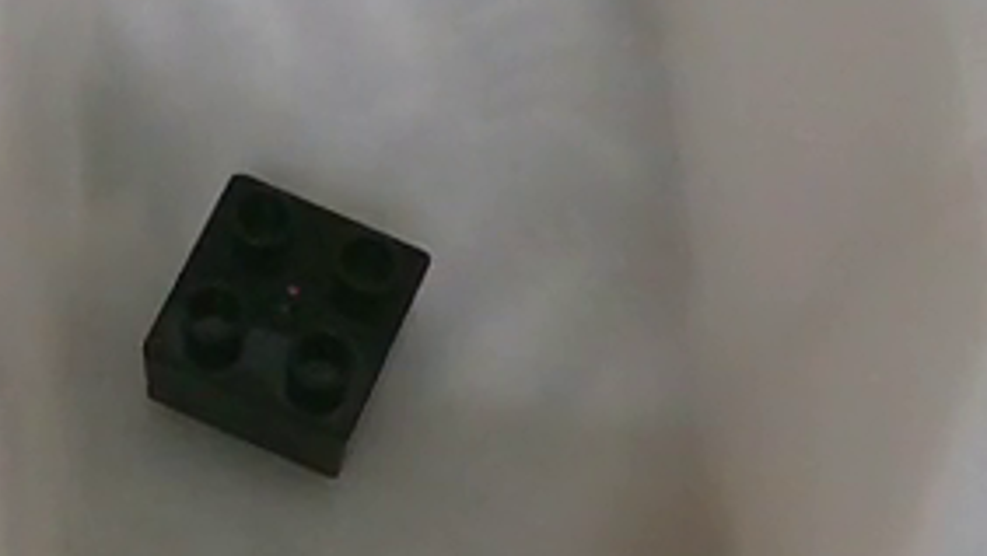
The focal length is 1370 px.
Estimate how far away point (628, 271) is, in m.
0.220
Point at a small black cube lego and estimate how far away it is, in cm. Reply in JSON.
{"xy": [274, 333], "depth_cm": 19.2}
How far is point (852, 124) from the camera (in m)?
0.164
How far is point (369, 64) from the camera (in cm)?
22.8
